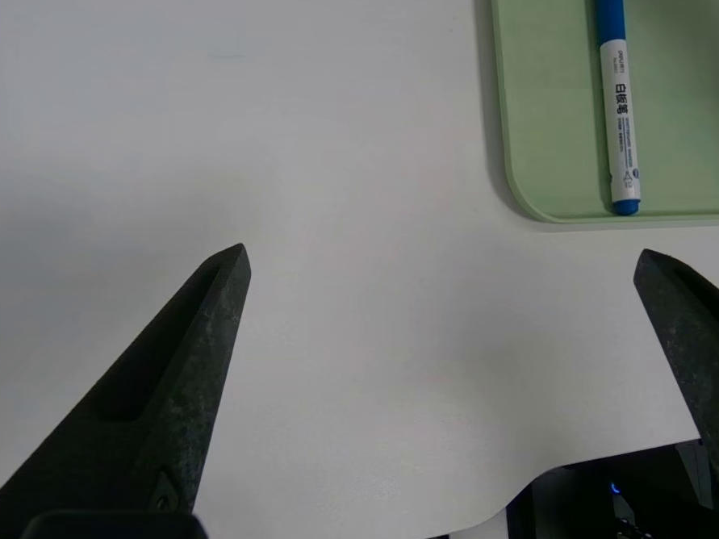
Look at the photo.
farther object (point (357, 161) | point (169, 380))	point (357, 161)
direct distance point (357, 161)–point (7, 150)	16.1cm
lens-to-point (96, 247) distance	25.1cm
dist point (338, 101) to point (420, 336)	13.4cm
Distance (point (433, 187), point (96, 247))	17.2cm
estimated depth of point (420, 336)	28.2cm
